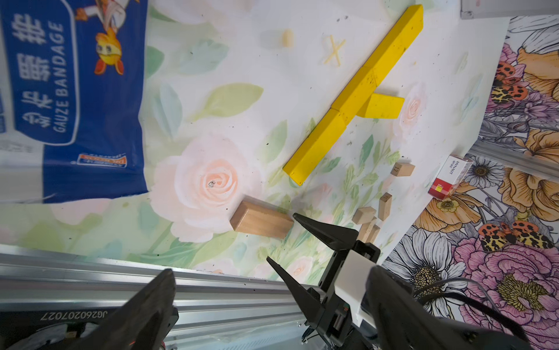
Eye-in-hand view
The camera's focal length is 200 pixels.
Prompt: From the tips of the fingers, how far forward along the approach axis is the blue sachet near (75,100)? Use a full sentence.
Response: The blue sachet near (75,100) lies ahead of the gripper tips, along the gripper axis, by 3 cm.

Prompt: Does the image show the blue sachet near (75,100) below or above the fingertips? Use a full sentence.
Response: The blue sachet near (75,100) appears above the fingertips in the image.

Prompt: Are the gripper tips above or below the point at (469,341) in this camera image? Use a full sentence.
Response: In the camera image, the gripper tips are above the point at (469,341).

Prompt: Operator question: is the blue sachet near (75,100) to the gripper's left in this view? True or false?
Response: true

